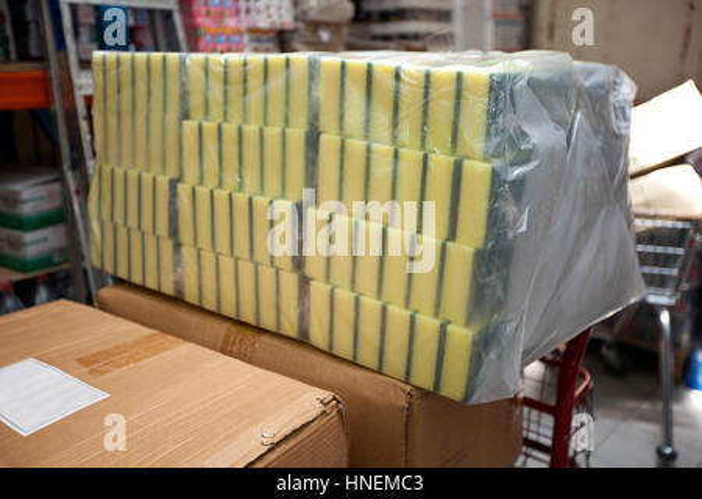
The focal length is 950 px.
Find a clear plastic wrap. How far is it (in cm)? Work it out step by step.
Position in the image: (372, 201)
Edges: (95, 169), (629, 234)
Size in pixels = √((629 − 95)² + (234 − 169)²) = 538 px
True size ≈ 49.7 cm
Distance = focal length × true size / size in pixels = 950 × 49.7 / 538 = 87.8 cm
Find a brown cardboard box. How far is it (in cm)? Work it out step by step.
Position in the image: (358, 387)
Edges: (102, 290), (514, 459)
Size in pixels = √((514 − 102)² + (459 − 290)²) = 445 px
True size ≈ 44.0 cm
Distance = focal length × true size / size in pixels = 950 × 44.0 / 445 = 93.9 cm
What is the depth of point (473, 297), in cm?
80.6
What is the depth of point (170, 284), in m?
1.049
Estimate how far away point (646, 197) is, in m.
1.062
